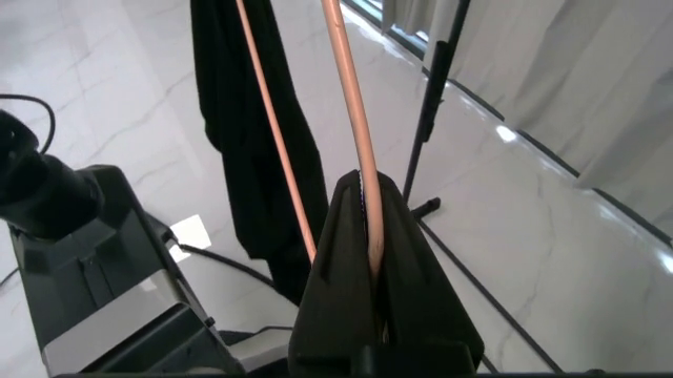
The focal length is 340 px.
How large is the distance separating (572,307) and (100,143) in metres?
2.095

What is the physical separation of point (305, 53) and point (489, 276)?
160.8cm

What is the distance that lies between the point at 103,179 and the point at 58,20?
2695 mm

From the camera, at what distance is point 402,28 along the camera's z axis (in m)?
2.034

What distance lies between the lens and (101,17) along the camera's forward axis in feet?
7.616

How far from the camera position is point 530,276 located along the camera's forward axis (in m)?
1.234

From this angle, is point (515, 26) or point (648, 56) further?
point (515, 26)

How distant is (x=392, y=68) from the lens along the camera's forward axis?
6.474ft

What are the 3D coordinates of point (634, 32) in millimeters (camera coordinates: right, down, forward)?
(1011, -532, 1133)

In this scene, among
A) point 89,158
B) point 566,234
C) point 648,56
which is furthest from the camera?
point 89,158

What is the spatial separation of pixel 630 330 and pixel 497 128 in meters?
0.969

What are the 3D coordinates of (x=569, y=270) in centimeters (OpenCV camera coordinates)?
(86.9, 30.0, 124.7)

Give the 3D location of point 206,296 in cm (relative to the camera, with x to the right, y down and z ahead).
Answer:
(-44.4, 37.2, 117.8)

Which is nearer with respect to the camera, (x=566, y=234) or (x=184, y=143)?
(x=566, y=234)

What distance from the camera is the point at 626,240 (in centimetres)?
131.3

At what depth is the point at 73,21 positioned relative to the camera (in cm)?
230.3

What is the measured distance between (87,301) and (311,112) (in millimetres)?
1476

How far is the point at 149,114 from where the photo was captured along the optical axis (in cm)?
172.5

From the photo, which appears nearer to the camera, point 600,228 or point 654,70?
point 654,70

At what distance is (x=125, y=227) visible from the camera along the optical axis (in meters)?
0.436

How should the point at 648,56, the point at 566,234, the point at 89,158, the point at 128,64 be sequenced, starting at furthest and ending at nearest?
the point at 128,64
the point at 89,158
the point at 566,234
the point at 648,56

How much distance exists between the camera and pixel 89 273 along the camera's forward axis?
0.400 metres

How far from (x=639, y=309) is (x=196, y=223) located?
1.637 meters
